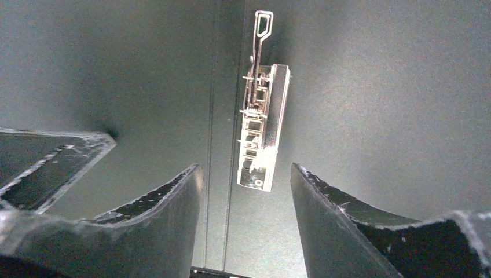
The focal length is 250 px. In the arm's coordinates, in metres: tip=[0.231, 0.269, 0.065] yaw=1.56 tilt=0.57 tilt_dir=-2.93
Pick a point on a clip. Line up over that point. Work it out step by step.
Clip: pixel (263, 127)
Where the gripper would land: (255, 143)
Gap right in the image ~ 0.006 m
Gap up in the image ~ 0.012 m
Image right, in the arm's axes = (cos(yaw), sin(yaw)) = (cos(1.56), sin(1.56)) = (0.011, 1.000)
Image up, in the arm's axes = (-sin(yaw), cos(yaw)) = (-1.000, 0.011)
Move = gap right * image right + gap up * image up = 0.006 * (0.011, 1.000) + 0.012 * (-1.000, 0.011) = (-0.012, 0.006) m
New position = tip + move = (0.231, 0.269) + (-0.012, 0.006) = (0.219, 0.275) m
Length of the move = sqrt((-0.012)**2 + 0.006**2) = 0.013 m
Lined up already (within 0.02 m)? 0.013 < 0.02, so yes
